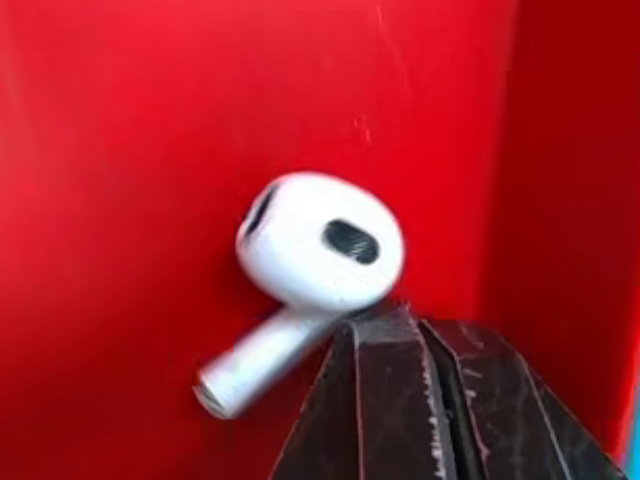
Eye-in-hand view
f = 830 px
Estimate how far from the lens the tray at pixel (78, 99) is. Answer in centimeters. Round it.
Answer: 9 cm.
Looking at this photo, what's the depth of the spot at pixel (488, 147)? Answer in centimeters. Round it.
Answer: 11 cm.
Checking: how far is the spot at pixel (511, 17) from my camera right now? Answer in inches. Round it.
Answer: 4 in.
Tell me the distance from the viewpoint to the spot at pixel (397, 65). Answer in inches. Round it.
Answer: 4 in.
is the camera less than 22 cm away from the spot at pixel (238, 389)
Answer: Yes.
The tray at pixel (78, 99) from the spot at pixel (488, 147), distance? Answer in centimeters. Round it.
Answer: 5 cm.
